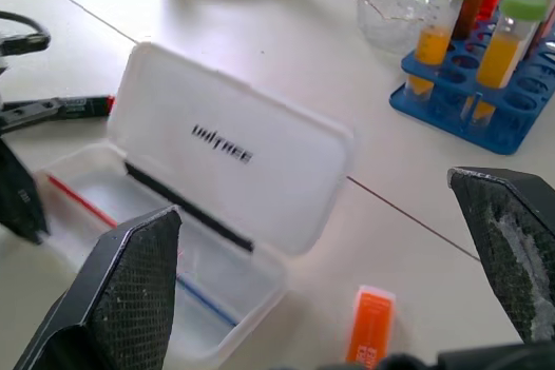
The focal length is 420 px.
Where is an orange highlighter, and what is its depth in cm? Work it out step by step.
Position in the image: (374, 312)
Opposite edges: (353, 326), (391, 332)
Apparent span = √((391 - 353)² + (332 - 326)²) = 38 px
Actual span ≈ 2.2 cm
Distance = focal length · actual span / apparent span = 420 · 2.2 / 38 = 24.3 cm
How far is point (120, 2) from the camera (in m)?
0.558
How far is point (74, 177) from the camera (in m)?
0.313
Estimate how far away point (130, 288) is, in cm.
7.3
